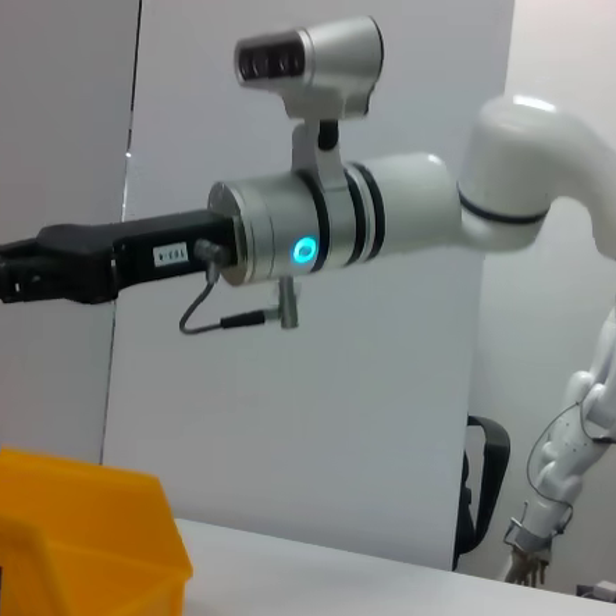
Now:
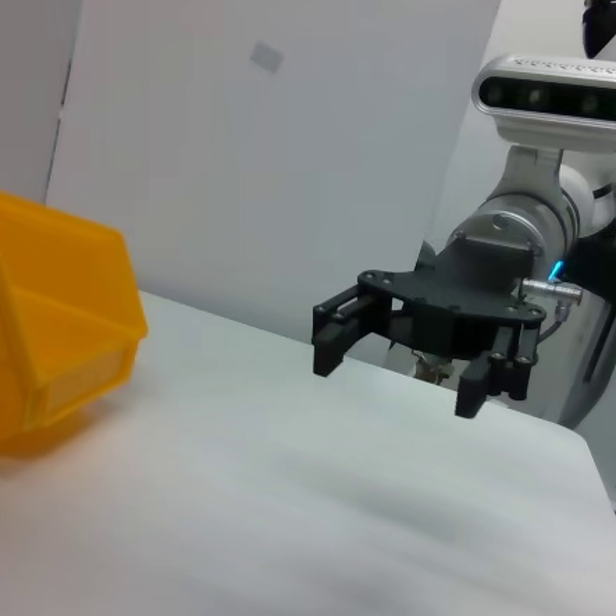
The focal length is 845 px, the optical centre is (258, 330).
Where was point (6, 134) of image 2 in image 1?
[59, 397]
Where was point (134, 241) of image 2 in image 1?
[188, 475]
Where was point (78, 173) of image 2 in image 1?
[130, 419]
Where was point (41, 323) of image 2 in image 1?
[93, 577]
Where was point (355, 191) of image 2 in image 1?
[388, 397]
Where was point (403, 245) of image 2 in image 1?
[446, 442]
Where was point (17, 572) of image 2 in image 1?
out of view
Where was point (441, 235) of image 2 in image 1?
[511, 415]
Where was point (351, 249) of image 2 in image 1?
[395, 453]
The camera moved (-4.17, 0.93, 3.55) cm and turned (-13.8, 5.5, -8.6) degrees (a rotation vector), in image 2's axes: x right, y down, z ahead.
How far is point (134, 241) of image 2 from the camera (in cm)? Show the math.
Same point in image 1: (188, 475)
Lens distortion: small
With the camera's turn undone = (188, 475) rotated by (13.8, -5.5, 8.6) degrees = (101, 253)
Shift in x = 101 - 134 = -33 px
Pixels from centre = 101 - 258 = -157 px
Depth = (focal length × move right - pixels from centre × move ahead) / shift = (845 × (-4.17) - (-157) × 3.55) / (-33) = (-3523.65 - (-557.35)) / (-33) = -2966.3 / (-33) = 89.9 cm
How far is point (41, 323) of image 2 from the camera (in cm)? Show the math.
Same point in image 1: (93, 577)
Lens distortion: small
With the camera's turn undone = (93, 577) rotated by (13.8, -5.5, 8.6) degrees = (-5, 338)
Shift in x = -5 - 41 = -46 px
Pixels from centre = -5 - 258 = -263 px
Depth = (focal length × move right - pixels from centre × move ahead) / shift = (845 × (-4.17) - (-263) × 3.55) / (-46) = (-3523.65 - (-933.65)) / (-46) = -2590 / (-46) = 56.3 cm
